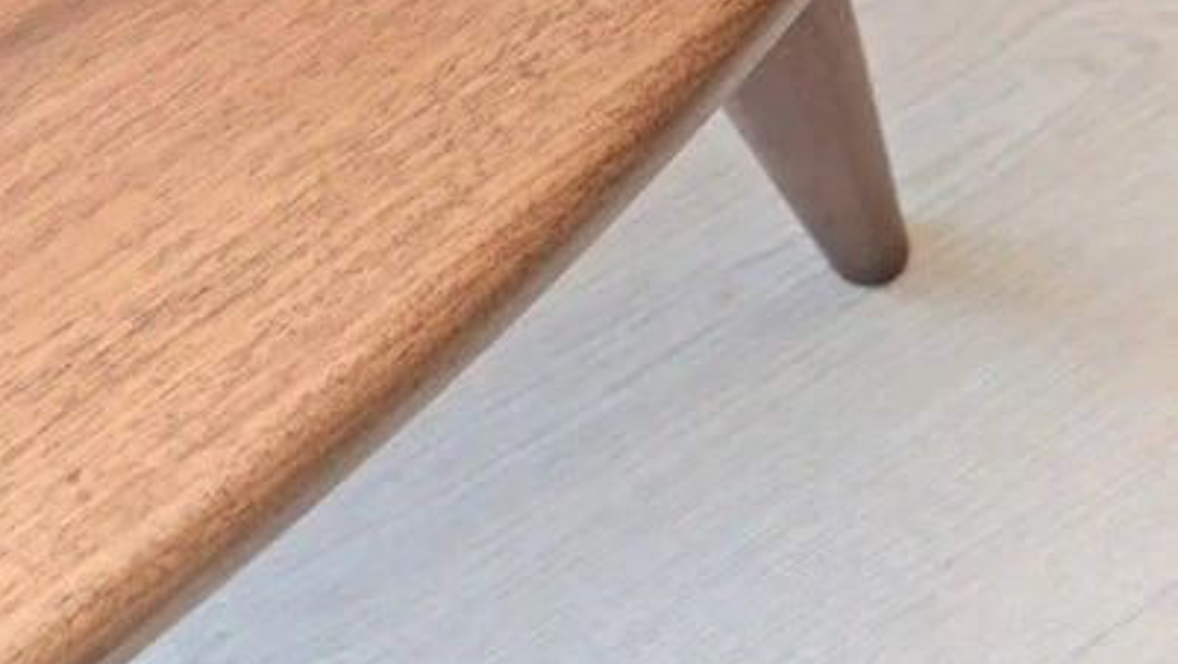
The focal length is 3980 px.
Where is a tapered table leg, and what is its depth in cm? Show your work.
Position in the image: (826, 139)
Edges: (797, 19), (865, 280)
Apparent span = √((865 - 797)² + (280 - 19)²) = 270 px
Actual span ≈ 7.6 cm
Depth = focal length × actual span / apparent span = 3980 × 7.6 / 270 = 112.0 cm
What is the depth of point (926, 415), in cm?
121.2
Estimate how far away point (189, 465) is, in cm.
76.9
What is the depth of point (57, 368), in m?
0.780
